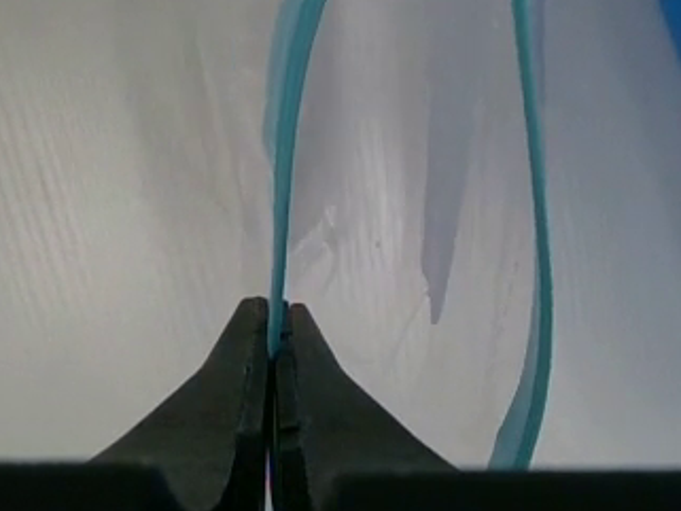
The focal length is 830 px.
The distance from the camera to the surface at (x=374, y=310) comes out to 33.6 centimetres.
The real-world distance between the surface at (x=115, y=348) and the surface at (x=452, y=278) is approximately 13.7 centimetres.
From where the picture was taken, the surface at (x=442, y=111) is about 31.2 centimetres away.
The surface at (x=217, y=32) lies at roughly 29.0 centimetres from the camera.
